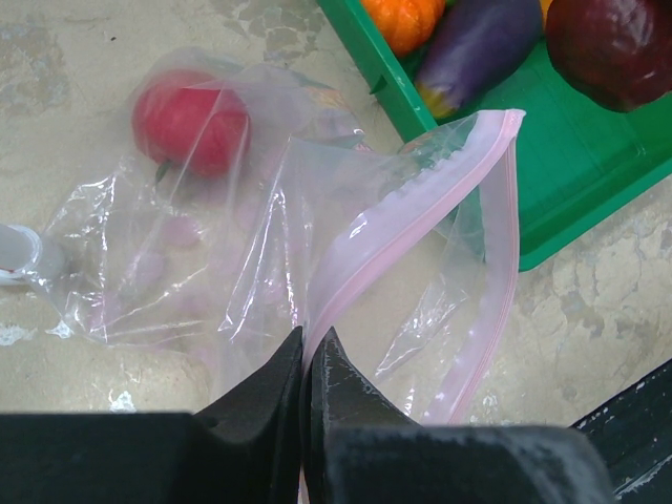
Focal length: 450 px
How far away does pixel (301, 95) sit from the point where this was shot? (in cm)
Approximately 36.4 cm.
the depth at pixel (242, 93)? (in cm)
Pixel (242, 93) sits about 33.1 cm away.
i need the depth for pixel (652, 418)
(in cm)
I'd estimate 38.6 cm.
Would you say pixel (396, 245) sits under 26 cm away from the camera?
Yes.
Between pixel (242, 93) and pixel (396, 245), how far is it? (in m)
About 0.247 m apart.
